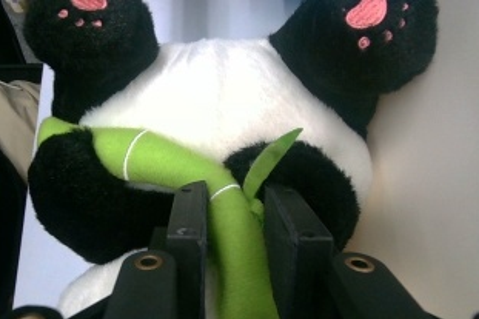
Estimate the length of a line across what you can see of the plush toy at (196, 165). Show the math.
True size ~ 14.1 cm
Endpoints: (31, 165), (370, 165)
Size in the image = 370 - 31 = 339 px
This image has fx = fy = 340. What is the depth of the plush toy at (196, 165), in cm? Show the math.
Distance = focal length * true size / size in the image = 340 * 14.1 / 339 = 14.1 cm
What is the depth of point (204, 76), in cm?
13.4
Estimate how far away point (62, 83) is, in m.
0.134
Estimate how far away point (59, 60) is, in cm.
12.5
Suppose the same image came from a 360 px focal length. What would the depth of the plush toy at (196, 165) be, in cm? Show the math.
Distance = focal length * true size / size in the image = 360 * 14.1 / 339 = 15.0 cm
